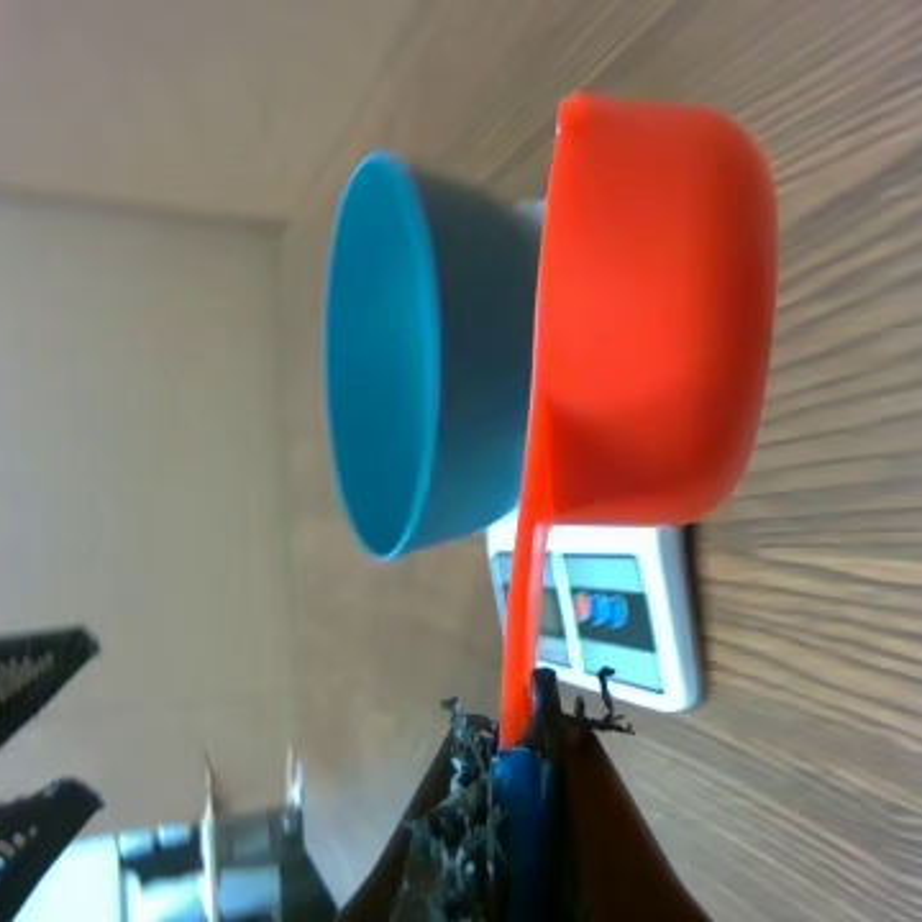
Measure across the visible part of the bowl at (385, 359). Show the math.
Actual span ~ 13.4 cm
Edge pixels: (416, 548), (436, 180)
Span in the image = sqrt((436 - 416)**2 + (548 - 180)**2) = 369 px
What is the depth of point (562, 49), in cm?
40.8
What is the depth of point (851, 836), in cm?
25.8
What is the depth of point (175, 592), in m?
1.02
